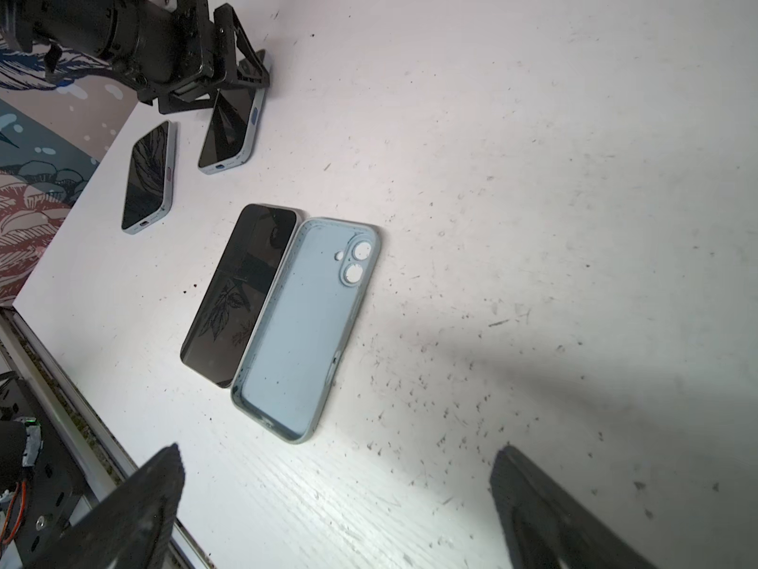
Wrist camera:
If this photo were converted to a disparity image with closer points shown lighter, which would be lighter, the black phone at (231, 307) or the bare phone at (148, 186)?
The black phone

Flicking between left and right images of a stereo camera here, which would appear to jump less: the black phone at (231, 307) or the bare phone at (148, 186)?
The bare phone

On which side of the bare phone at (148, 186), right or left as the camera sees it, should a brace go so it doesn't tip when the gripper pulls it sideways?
Right

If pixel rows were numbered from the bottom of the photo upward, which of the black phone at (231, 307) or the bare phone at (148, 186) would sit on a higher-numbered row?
The bare phone

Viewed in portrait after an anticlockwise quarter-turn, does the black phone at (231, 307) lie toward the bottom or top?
Bottom

